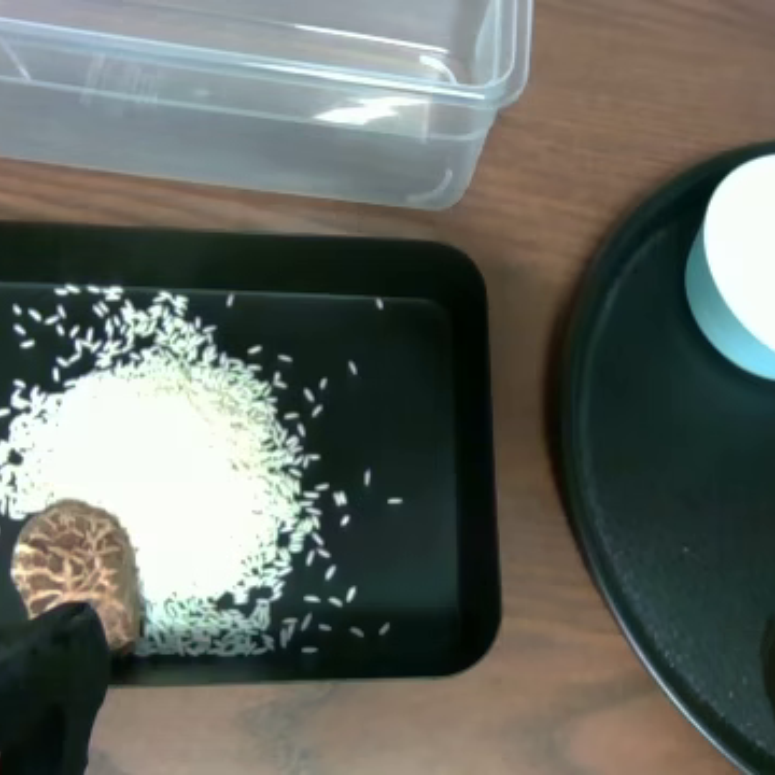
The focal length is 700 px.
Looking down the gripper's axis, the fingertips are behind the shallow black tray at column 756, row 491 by 21.4 centimetres.
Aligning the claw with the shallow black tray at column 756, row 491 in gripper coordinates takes 15.6 centimetres to the right and 12.3 centimetres down.
